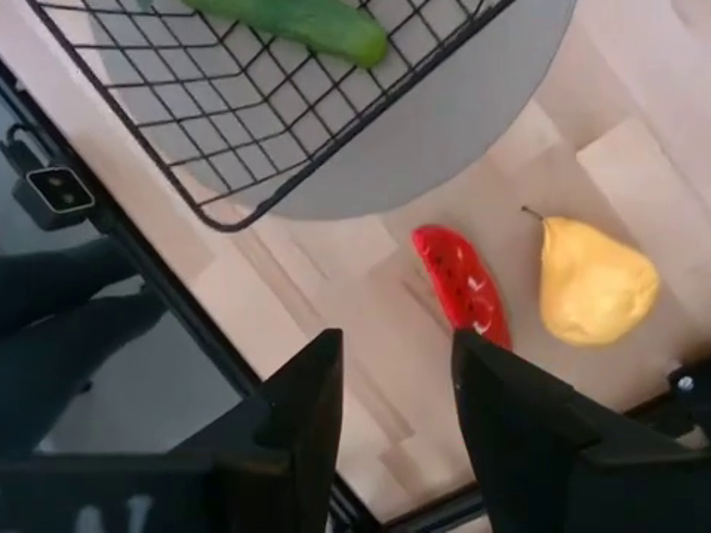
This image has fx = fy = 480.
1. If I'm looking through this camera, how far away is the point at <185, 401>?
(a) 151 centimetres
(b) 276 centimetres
a
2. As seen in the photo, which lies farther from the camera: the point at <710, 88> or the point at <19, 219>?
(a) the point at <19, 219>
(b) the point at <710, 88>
a
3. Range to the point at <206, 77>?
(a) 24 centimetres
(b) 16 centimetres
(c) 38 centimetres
c
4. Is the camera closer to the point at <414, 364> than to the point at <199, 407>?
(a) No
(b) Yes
b
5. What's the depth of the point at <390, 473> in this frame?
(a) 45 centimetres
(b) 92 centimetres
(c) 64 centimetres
a
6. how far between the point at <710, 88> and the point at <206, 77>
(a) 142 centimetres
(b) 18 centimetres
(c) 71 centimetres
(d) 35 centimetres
d
